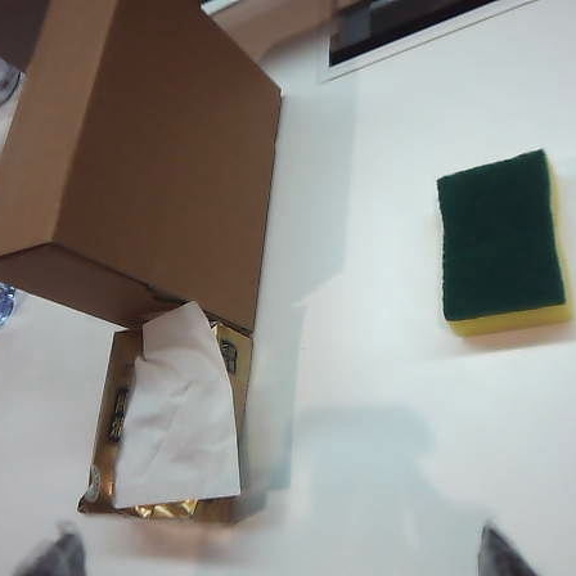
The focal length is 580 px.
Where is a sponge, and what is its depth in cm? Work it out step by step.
Pixel: (500, 237)
Edge pixels: (485, 165), (510, 329)
Span in pixels = √((510 − 485)² + (329 − 165)²) = 166 px
Actual span ≈ 10.7 cm
Depth = focal length × actual span ÷ span in pixels = 580 × 10.7 ÷ 166 = 37.4 cm
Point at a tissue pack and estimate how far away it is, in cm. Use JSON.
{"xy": [172, 423], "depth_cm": 39.1}
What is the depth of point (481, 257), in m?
0.354
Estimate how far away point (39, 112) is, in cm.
38.7
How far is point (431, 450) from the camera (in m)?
0.357
